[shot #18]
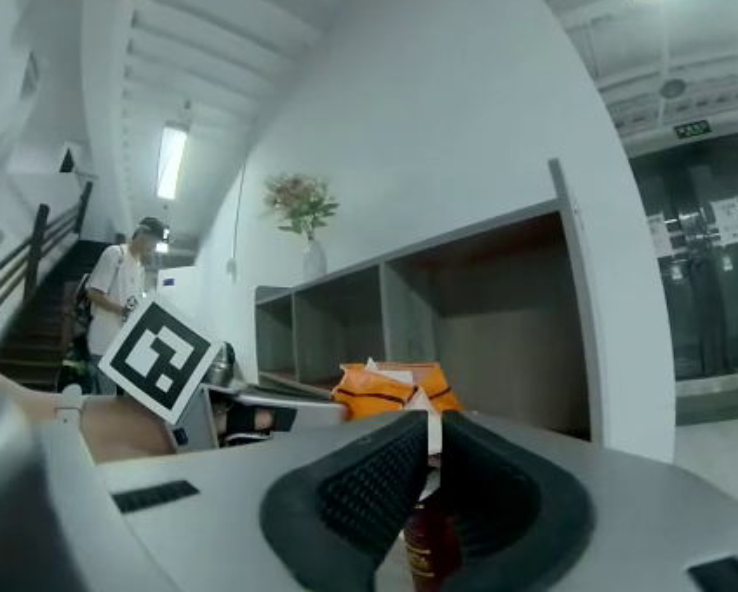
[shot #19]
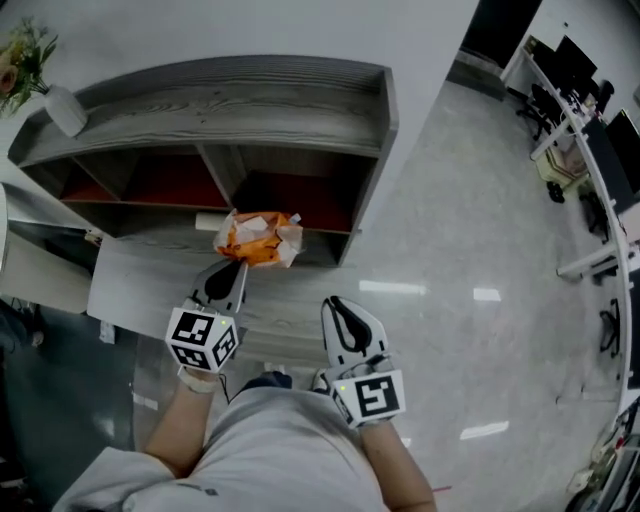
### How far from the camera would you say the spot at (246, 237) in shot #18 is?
156.7 cm or so.

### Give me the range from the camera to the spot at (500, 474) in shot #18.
Approximately 6.4 cm.

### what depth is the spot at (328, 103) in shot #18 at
Approximately 90.4 cm.

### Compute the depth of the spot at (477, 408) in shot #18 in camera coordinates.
Somewhere near 38.5 cm.

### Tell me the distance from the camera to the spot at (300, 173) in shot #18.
100.0 cm from the camera.

